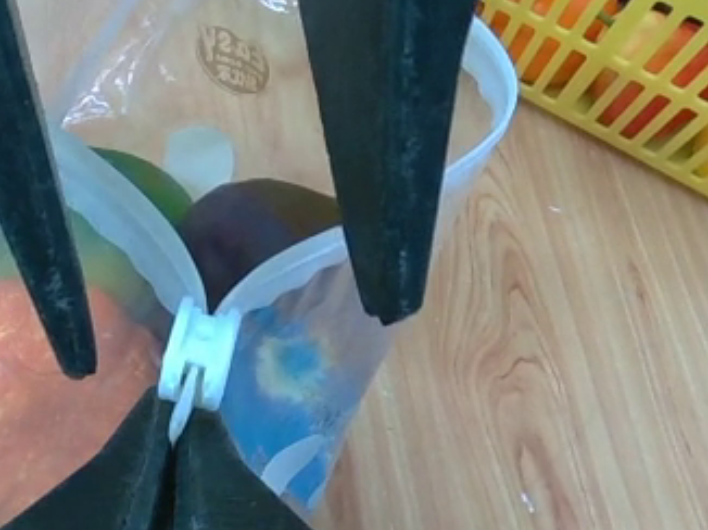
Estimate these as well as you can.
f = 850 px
Q: In three-dimensional space, how far apart are the point at [596, 405] and the point at [561, 51], in centimeters? Roughly is fine. Format: JSON
A: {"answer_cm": 18}
Q: What depth does the camera see the point at [561, 51] at, in centimeters? Roughly is fine. Format: JSON
A: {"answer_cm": 46}
Q: What's the 3D distance the point at [474, 520] to the point at [331, 511], in centimeters? Roughly is fine. Format: JSON
A: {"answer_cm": 7}
Q: Let me know the depth of the point at [502, 450]. (Unit: centimeters) Roughly is fine. Format: JSON
A: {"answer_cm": 41}
Q: Could you figure out which of the point at [331, 511] and the point at [596, 405] is farther away? Format: JSON
A: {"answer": "point at [596, 405]"}
